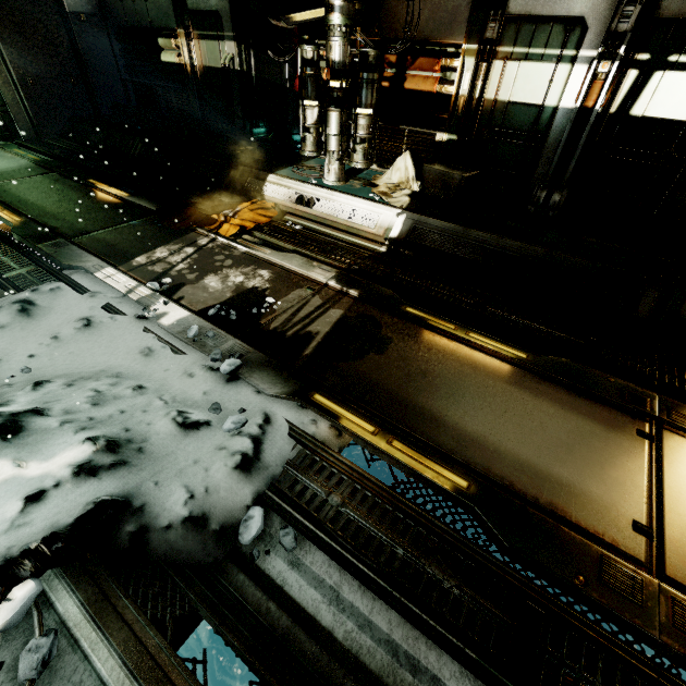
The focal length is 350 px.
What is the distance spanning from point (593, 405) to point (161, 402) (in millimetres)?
3675

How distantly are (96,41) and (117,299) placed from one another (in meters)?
10.8

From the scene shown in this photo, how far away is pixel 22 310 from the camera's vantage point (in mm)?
3528

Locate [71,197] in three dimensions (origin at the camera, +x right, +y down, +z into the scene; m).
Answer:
(-4.98, -2.66, 6.39)

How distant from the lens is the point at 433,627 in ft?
5.96

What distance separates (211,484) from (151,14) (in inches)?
463

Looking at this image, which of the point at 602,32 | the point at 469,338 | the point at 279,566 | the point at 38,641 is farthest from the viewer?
the point at 602,32

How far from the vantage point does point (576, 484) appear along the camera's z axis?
2.53m

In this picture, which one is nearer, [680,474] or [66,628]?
[66,628]

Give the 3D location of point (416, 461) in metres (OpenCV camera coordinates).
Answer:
(0.54, 0.87, 2.56)

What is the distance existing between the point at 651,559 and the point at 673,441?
120 centimetres

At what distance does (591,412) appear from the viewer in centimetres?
307

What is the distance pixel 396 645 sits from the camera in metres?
1.78

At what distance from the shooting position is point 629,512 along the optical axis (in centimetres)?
239

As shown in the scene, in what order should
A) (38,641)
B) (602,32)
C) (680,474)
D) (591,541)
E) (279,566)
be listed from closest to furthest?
(38,641) → (279,566) → (591,541) → (680,474) → (602,32)

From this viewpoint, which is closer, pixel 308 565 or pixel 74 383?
pixel 308 565

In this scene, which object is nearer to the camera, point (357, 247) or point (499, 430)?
point (499, 430)

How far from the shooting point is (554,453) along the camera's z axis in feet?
8.93

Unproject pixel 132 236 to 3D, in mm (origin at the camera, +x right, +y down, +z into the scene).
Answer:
(-3189, -1604, 5278)

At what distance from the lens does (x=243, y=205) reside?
6308 millimetres

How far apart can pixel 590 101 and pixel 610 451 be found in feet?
16.0

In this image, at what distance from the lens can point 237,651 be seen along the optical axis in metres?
1.62

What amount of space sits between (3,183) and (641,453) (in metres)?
10.6
